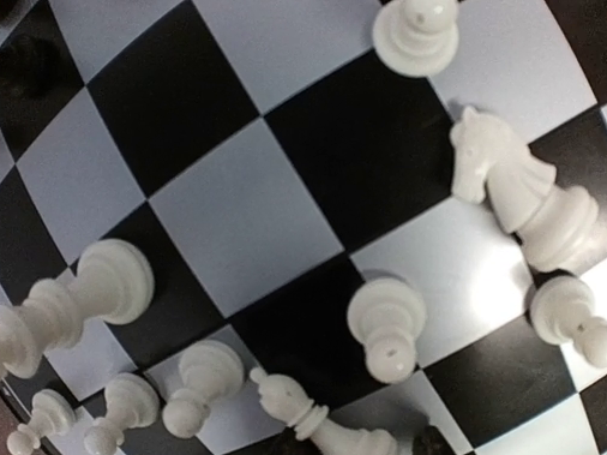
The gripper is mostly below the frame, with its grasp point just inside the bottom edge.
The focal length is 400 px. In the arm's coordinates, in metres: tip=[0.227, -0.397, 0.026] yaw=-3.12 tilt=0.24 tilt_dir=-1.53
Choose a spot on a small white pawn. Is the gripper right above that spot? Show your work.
Small white pawn: at (211, 372)
Going straight down, the gripper lands at: (362, 445)
Gap right in the image ≈ -0.033 m
Gap up in the image ≈ 0.025 m
Image right, in the arm's axes = (cos(yaw), sin(yaw)) = (cos(-3.12), sin(-3.12)) = (-1.000, -0.022)
Image up, in the arm's axes = (-sin(yaw), cos(yaw)) = (0.022, -1.000)
Move = gap right × image right + gap up × image up = -0.033 × (-1.000, -0.022) + 0.025 × (0.022, -1.000) = (0.034, -0.024) m
Target = tip + move = (0.227, -0.397) + (0.034, -0.024) = (0.261, -0.421) m
Length of the move = √(0.034² + (-0.024)²) = 0.042 m
Lined up (within 0.02 m)? 0.042 ≥ 0.02, so no
